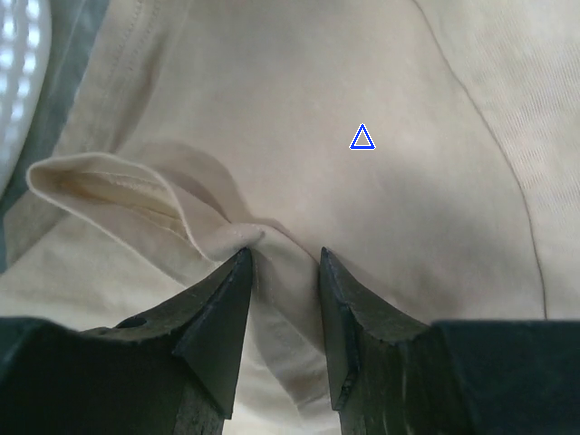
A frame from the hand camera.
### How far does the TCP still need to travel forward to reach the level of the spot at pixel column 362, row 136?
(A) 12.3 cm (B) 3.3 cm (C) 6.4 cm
C

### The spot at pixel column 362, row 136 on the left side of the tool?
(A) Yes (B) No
B

